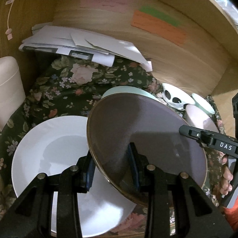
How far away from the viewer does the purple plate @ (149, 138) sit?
16.2 centimetres
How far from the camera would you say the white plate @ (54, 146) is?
15.8 centimetres
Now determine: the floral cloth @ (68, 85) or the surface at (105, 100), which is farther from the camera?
the floral cloth @ (68, 85)
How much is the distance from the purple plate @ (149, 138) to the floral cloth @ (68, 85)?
21.4 centimetres
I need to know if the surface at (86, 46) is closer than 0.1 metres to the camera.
no
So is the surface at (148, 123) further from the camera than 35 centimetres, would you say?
no
